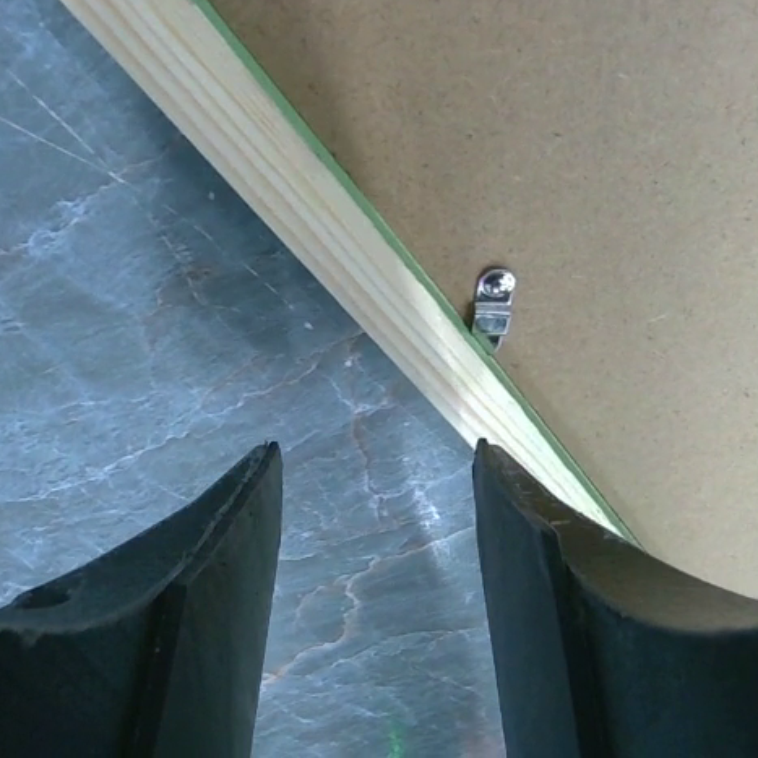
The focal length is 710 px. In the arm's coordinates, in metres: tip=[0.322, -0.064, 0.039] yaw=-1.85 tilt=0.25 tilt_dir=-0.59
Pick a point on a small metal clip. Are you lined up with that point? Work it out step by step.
Small metal clip: at (494, 296)
Spot straight below the gripper: (369, 370)
Gap right in the image ≈ 0.026 m
Gap up in the image ≈ 0.027 m
Image right, in the arm's axes = (cos(yaw), sin(yaw)) = (cos(-1.85), sin(-1.85)) = (-0.276, -0.961)
Image up, in the arm's axes = (-sin(yaw), cos(yaw)) = (0.961, -0.276)
Move = gap right * image right + gap up * image up = 0.026 * (-0.276, -0.961) + 0.027 * (0.961, -0.276) = (0.019, -0.032) m
New position = tip + move = (0.322, -0.064) + (0.019, -0.032) = (0.341, -0.096) m
Length of the move = sqrt(0.019^2 + (-0.032)^2) = 0.037 m
Lined up (within 0.02 m)? 0.037 >= 0.02, so no
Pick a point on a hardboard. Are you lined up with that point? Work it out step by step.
Hardboard: at (747, 161)
Spot straight below the gripper: (369, 370)
Gap right in the image ≈ 0.073 m
Gap up in the image ≈ 0.056 m
Image right, in the arm's axes = (cos(yaw), sin(yaw)) = (cos(-1.85), sin(-1.85)) = (-0.276, -0.961)
Image up, in the arm's axes = (-sin(yaw), cos(yaw)) = (0.961, -0.276)
Move = gap right * image right + gap up * image up = 0.073 * (-0.276, -0.961) + 0.056 * (0.961, -0.276) = (0.034, -0.086) m
New position = tip + move = (0.322, -0.064) + (0.034, -0.086) = (0.356, -0.150) m
Length of the move = sqrt(0.034^2 + (-0.086)^2) = 0.092 m
Lined up (within 0.02 m)? 0.092 >= 0.02, so no
